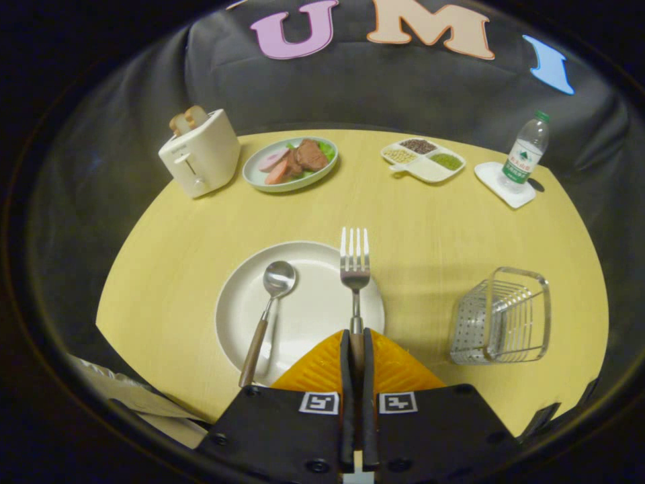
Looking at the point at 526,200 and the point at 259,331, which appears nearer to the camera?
the point at 259,331

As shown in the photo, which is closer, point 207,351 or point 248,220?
point 207,351

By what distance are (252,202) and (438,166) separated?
39.3cm

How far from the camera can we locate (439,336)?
221 millimetres

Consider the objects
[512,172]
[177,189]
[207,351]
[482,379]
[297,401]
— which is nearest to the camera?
[297,401]

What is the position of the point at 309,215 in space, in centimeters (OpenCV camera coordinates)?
(-2.4, -5.3, 38.2)

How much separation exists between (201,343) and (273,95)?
0.82 metres

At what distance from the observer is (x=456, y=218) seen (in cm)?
32.4

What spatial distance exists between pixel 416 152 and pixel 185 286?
566mm

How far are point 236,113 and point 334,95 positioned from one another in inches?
15.77

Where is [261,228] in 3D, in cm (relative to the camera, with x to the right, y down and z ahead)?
(-10.8, -2.8, 38.0)

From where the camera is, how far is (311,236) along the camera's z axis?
0.35 metres

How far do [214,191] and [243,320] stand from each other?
368 millimetres

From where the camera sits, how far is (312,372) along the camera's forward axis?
87mm

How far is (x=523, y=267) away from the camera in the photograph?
0.795ft

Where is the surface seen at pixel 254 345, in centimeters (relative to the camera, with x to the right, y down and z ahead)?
(-8.4, 13.4, 22.1)

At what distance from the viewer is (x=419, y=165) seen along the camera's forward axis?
0.40 m

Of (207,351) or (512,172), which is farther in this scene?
(512,172)

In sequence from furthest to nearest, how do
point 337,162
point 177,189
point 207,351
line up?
1. point 177,189
2. point 337,162
3. point 207,351

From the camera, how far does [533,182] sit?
1.116ft

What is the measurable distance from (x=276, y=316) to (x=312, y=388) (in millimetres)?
209

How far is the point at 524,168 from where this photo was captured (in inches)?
10.51

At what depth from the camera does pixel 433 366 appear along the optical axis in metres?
0.20
